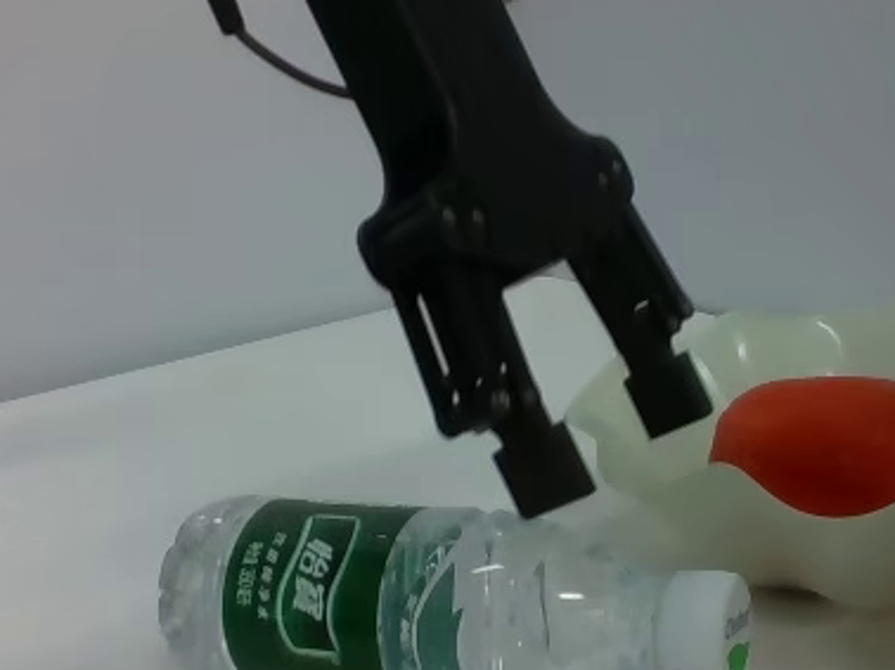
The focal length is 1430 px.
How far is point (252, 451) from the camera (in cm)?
69.2
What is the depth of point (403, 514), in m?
0.426
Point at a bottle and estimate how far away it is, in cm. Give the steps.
Pixel: (434, 611)
Edges: (161, 595), (749, 628)
Apparent span = √((749 − 161)² + (628 − 595)²) = 589 px
Actual span ≈ 17.9 cm
Depth = focal length × actual span / apparent span = 1430 × 17.9 / 589 = 43.5 cm
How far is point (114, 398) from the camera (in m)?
0.812
